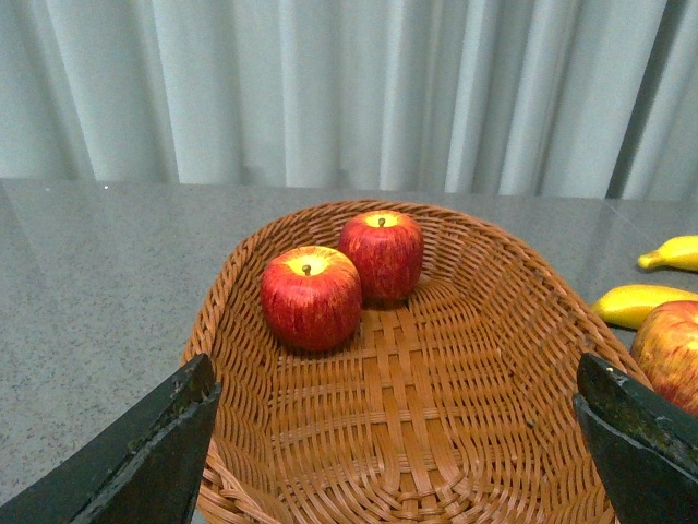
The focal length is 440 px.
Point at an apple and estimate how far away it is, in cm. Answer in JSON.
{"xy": [311, 283], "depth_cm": 28.1}
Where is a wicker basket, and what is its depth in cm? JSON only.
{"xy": [437, 419], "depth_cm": 26.0}
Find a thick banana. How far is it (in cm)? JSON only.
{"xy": [677, 251], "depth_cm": 44.1}
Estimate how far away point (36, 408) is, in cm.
27.8
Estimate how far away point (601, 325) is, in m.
0.253
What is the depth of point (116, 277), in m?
0.419
